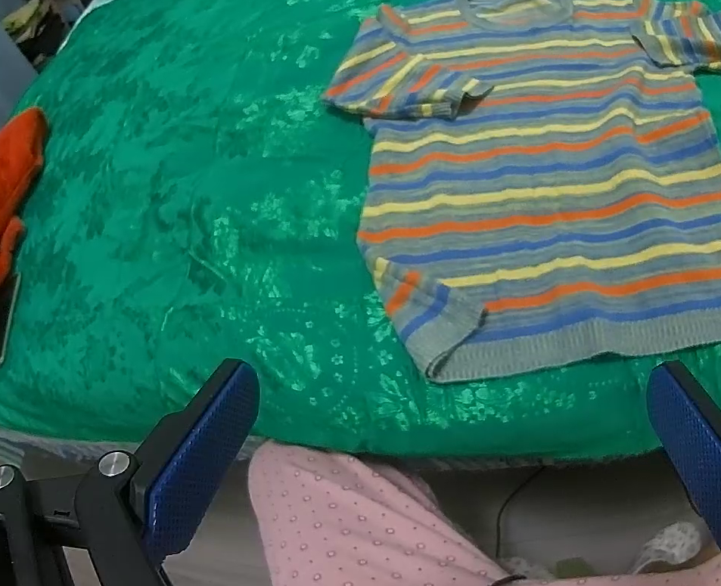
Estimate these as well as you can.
1. From this vantage point, how far off is the green bedspread at [215, 183]?
A) 43.8 centimetres B) 16.9 centimetres C) 27.2 centimetres D) 10.5 centimetres
A
2. Depth of the surface at [211, 309] from the viewer?
A) 7.2 centimetres B) 21.1 centimetres C) 36.3 centimetres D) 12.3 centimetres
C
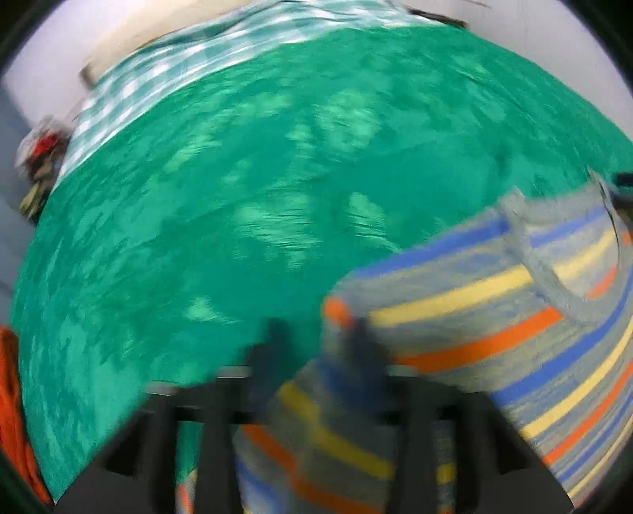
3. From this vantage point, how far off is the surface at [387, 154]?
A) 34.9 centimetres B) 24.9 centimetres C) 12.7 centimetres D) 17.8 centimetres
D
4. Depth of the surface at [411, 135] from the viewer?
A) 18.5 centimetres B) 39.0 centimetres
A
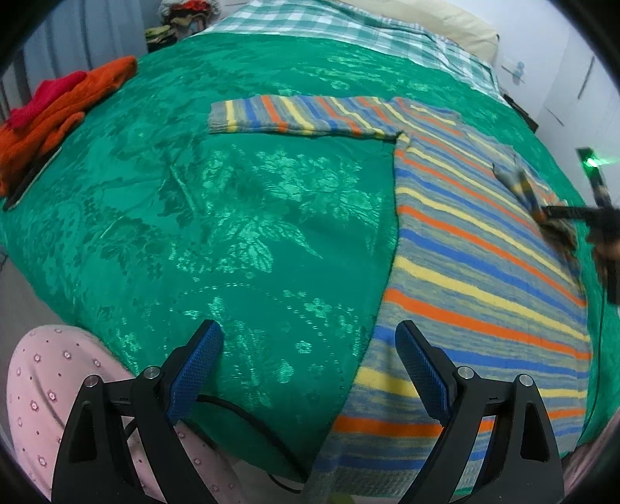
5. From this vantage point, how far off is the surface at [279, 224]?
A) 44.0 centimetres B) 11.0 centimetres C) 27.7 centimetres D) 17.5 centimetres
D
6. Depth of the green bedspread at [232, 216] from the viewer?
A) 9.5 centimetres B) 17.4 centimetres C) 5.2 centimetres D) 2.8 centimetres
B
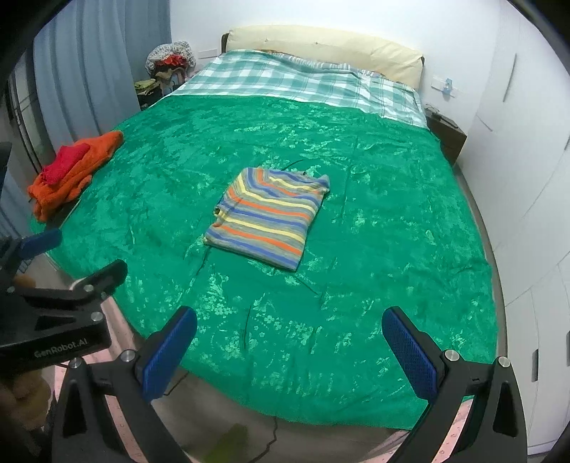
7. From this vantage point, how far off is the nightstand at [446, 135]?
A) 204.2 centimetres B) 361.6 centimetres C) 115.3 centimetres
C
8. Depth of the green bedspread at [374, 221] from the viewer?
A) 46.0 centimetres B) 24.5 centimetres
A
